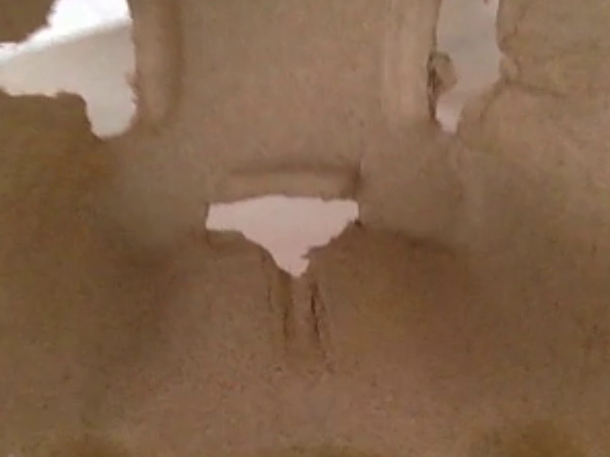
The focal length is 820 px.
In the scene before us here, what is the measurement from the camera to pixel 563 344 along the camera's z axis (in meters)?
0.098

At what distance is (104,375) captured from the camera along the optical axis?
9.5 cm

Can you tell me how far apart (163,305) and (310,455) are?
2.9 centimetres

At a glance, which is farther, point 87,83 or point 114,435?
point 87,83

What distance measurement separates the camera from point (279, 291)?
0.106 metres

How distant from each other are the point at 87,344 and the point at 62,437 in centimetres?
1.2

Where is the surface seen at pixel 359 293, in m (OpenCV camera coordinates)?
(0.007, 0.009, 0.106)

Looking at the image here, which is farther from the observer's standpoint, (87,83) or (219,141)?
(87,83)

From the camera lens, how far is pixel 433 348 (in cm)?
10.1

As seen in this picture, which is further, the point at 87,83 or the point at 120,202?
the point at 87,83

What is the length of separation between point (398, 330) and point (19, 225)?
0.154 feet

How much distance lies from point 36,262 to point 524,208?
0.060 meters

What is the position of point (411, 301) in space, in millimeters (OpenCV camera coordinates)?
(14, 10, 106)

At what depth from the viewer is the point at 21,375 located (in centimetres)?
9.0

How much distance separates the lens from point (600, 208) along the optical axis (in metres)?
0.094

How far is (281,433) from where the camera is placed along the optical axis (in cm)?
9.0

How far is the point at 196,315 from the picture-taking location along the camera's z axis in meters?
0.103
